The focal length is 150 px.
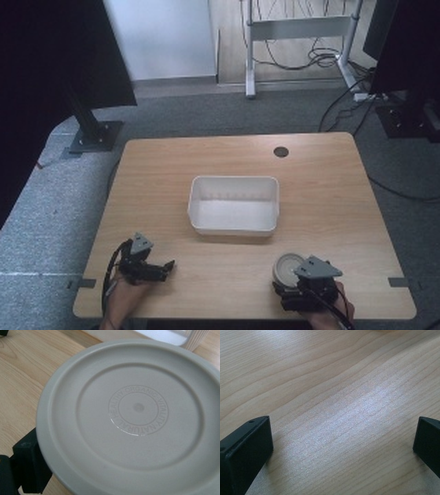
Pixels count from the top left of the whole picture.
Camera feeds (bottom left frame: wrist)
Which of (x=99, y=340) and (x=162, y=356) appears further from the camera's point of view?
(x=99, y=340)

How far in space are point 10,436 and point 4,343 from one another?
0.597 feet

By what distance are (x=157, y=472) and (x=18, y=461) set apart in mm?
60

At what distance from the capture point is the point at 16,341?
0.843ft

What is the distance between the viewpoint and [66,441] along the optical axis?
6.6cm

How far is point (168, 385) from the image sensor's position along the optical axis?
0.273ft

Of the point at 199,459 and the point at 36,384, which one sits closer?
the point at 199,459

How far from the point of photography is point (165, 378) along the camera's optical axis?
85 millimetres

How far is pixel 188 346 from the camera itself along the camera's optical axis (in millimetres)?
180

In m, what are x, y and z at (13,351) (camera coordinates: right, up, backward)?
(-0.152, 0.097, -0.243)

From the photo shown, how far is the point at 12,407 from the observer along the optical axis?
183 millimetres

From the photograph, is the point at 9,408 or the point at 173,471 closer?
the point at 173,471

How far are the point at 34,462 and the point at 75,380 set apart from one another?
0.147 feet

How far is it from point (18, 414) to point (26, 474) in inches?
5.15

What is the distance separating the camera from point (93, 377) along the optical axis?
86 mm

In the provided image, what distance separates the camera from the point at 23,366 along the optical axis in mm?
222

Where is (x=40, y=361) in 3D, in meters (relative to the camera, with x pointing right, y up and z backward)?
(-0.104, 0.077, -0.229)
